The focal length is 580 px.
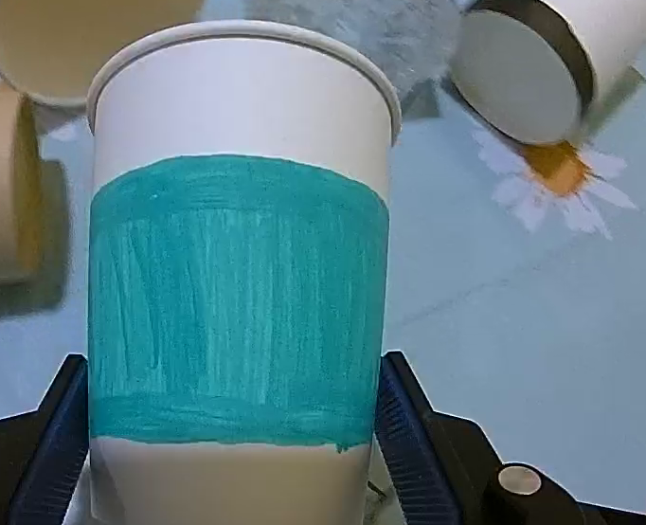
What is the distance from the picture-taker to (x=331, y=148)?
105 mm

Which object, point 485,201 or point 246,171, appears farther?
point 485,201

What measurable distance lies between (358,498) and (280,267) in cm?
4.8

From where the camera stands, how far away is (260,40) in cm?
10.3

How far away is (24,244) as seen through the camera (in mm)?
133

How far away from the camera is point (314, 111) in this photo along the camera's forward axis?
104mm

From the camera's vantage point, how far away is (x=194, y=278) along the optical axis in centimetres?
9.3

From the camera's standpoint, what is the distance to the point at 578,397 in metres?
0.17

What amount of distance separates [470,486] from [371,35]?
0.14m

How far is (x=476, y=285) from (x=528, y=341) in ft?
0.08

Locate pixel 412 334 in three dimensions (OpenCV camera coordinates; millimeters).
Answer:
(27, 21, 173)

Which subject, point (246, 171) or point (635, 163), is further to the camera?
point (635, 163)

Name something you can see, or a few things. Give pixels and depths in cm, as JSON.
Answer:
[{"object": "teal-banded white paper cup", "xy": [237, 267], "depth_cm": 9.4}]

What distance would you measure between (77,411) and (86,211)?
0.281 ft

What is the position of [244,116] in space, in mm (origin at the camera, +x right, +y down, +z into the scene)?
(-13, -25, 99)

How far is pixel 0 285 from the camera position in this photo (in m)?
0.15

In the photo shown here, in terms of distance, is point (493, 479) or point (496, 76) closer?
point (493, 479)

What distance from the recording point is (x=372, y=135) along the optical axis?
11.4 centimetres
